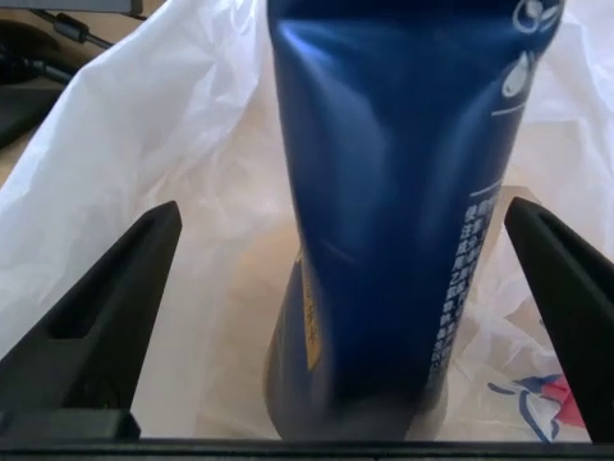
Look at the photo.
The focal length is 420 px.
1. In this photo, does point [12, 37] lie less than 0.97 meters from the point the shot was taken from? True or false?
true
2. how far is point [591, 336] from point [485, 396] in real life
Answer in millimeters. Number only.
90
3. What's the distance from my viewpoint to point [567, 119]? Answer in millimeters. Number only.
146
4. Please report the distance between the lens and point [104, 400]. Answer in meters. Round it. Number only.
0.08
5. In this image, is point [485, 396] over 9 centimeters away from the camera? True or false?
true
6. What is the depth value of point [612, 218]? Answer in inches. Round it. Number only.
6
